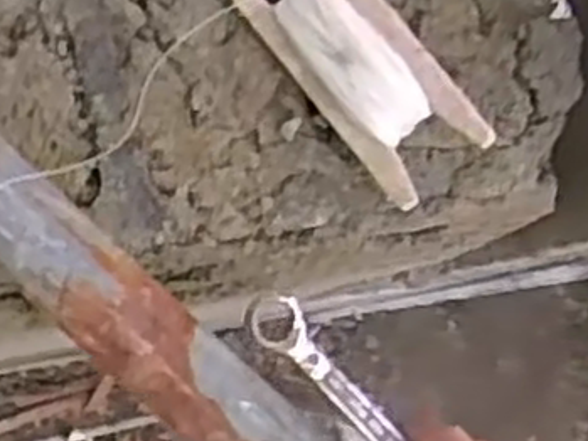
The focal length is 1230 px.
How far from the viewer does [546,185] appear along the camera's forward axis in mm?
681

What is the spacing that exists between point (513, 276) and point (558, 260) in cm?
11.2

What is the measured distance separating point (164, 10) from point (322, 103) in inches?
3.77

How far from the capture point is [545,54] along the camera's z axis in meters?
0.651

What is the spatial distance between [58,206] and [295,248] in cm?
13.7

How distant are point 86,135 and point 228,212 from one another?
3.21 inches

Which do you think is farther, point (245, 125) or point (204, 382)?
point (245, 125)

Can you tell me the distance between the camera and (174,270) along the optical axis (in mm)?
613

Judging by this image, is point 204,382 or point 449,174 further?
point 449,174

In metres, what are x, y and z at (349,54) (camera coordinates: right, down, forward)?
(0.026, -0.078, 0.591)

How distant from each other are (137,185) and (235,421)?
129mm

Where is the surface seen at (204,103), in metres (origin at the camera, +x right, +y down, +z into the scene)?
(-0.045, -0.059, 0.620)

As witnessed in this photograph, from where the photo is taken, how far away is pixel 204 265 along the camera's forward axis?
628mm

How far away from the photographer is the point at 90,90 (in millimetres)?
608

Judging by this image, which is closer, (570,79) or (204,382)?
(204,382)

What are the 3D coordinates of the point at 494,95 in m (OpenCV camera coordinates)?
(0.100, -0.064, 0.645)

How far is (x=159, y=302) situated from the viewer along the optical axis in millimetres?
562

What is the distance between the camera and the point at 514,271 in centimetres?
164.4

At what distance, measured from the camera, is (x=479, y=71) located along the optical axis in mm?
646

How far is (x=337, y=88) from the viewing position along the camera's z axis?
59.8cm

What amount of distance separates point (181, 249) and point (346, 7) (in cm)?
14.2
